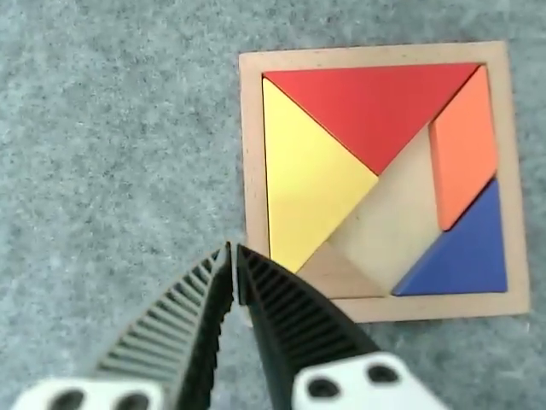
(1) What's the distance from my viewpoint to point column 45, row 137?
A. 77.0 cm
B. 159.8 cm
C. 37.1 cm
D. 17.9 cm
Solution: D
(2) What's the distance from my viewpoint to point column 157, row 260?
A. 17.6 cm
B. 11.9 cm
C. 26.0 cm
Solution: A
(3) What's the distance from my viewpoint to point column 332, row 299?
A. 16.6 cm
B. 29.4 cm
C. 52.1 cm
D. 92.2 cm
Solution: A
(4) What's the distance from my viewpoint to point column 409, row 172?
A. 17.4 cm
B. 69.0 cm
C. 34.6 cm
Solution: A
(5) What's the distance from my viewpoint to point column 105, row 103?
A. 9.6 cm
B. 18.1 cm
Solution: B
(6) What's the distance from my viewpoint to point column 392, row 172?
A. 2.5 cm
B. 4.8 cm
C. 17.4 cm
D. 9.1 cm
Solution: C
